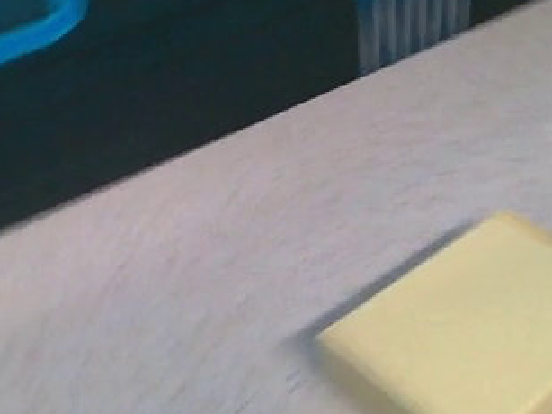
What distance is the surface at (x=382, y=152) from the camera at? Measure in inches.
23.5 inches
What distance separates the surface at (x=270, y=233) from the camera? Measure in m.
0.532 metres
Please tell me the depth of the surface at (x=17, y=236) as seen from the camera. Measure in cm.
55.4 centimetres
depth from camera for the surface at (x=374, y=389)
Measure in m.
0.381 metres
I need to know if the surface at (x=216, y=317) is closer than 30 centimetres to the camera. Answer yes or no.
no
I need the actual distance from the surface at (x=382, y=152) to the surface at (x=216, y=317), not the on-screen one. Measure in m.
0.215 metres
